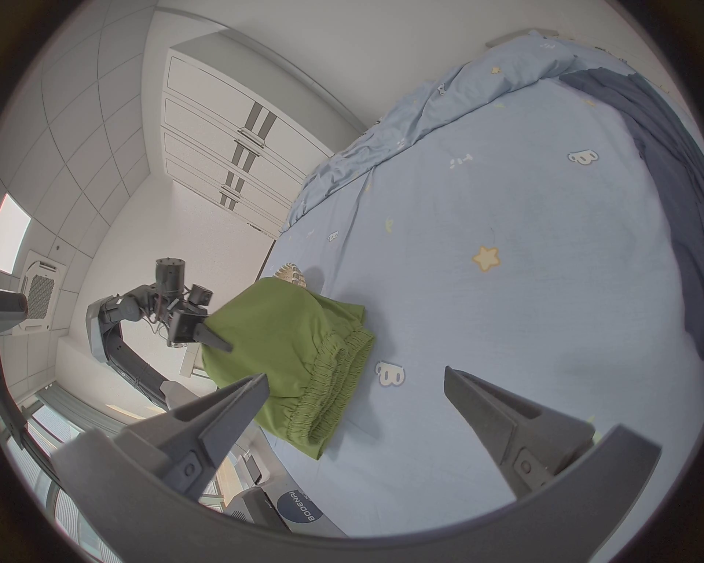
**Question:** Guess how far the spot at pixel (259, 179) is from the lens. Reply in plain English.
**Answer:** Measured from the camera, the spot at pixel (259, 179) is 149.0 cm away.

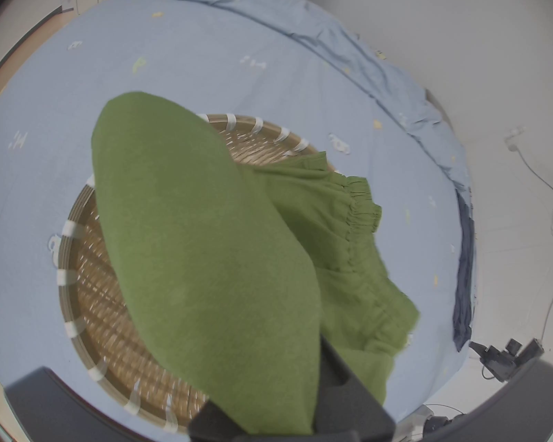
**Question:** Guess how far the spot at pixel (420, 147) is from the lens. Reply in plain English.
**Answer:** Measured from the camera, the spot at pixel (420, 147) is 49.7 cm away.

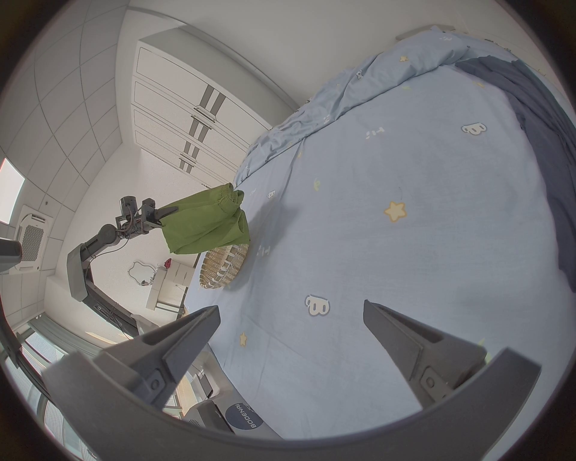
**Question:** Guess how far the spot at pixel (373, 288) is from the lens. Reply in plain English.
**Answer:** Measured from the camera, the spot at pixel (373, 288) is 19.3 cm away.

